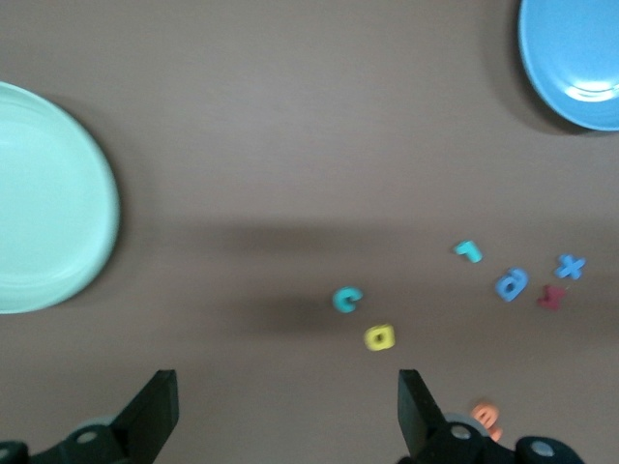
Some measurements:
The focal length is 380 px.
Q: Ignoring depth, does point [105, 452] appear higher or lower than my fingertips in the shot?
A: lower
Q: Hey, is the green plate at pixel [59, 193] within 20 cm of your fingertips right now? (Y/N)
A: N
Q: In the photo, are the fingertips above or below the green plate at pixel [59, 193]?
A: below
